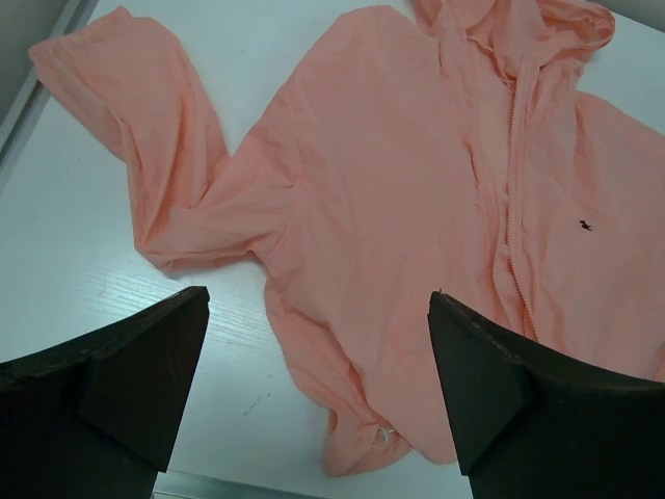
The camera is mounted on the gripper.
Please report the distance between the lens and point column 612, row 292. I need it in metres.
0.444 meters
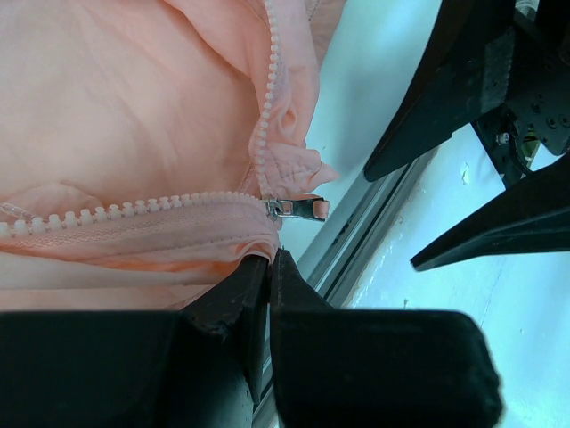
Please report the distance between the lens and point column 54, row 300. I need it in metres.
0.129 meters
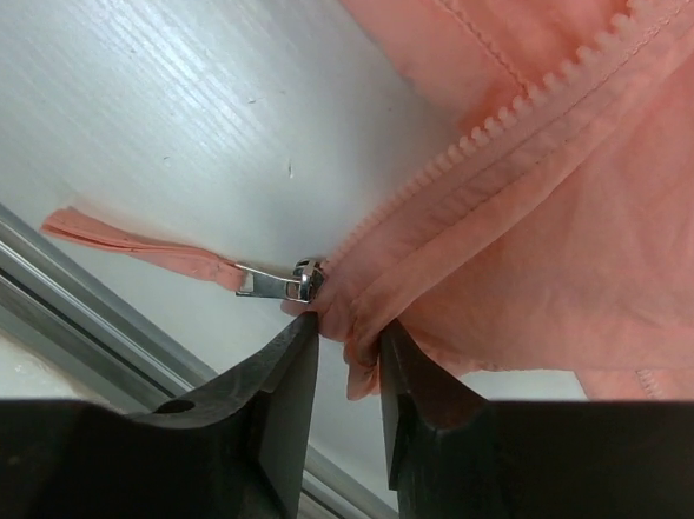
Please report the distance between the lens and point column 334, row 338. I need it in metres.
0.151 meters
